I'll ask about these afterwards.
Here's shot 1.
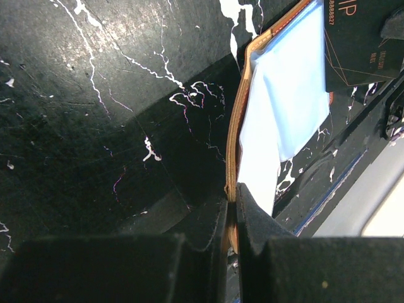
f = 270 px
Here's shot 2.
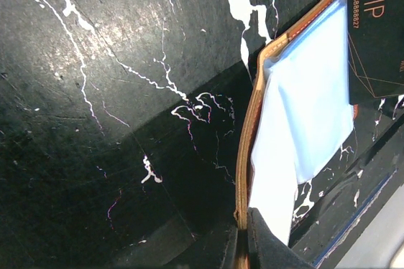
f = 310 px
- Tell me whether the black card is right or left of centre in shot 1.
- Right.
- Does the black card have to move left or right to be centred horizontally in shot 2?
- Left.
